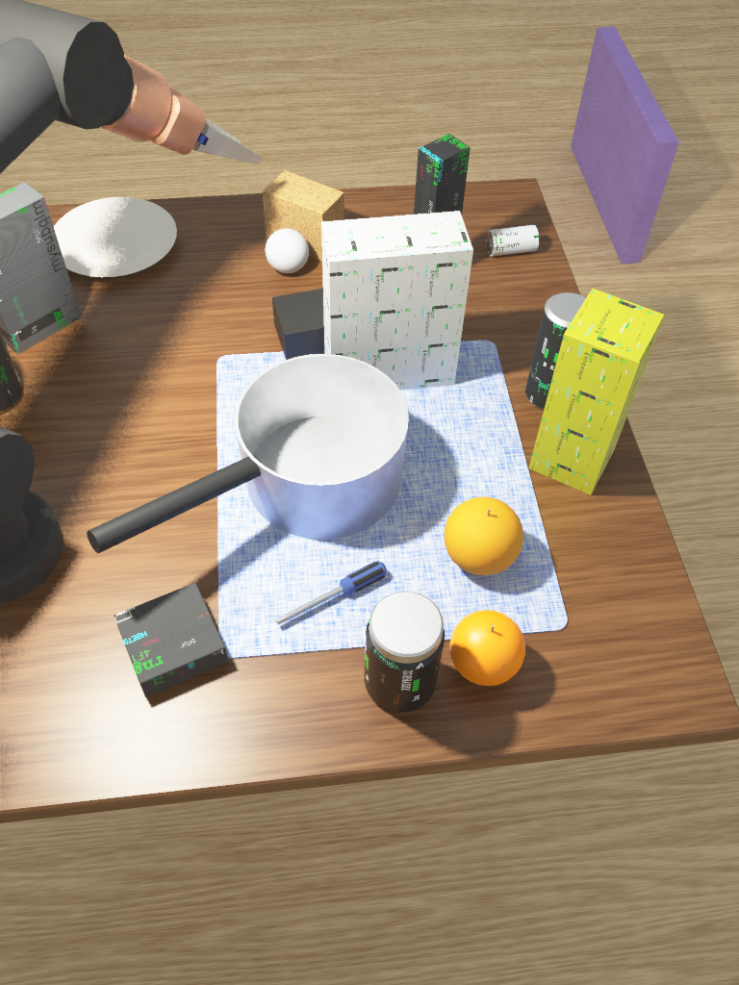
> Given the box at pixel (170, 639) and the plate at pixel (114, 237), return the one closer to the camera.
box
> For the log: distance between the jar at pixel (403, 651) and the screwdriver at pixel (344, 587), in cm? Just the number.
15.6
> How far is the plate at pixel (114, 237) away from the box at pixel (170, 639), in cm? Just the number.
61.6
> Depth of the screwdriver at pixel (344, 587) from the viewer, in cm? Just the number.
87.2
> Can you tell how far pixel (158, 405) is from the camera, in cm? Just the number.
102.7
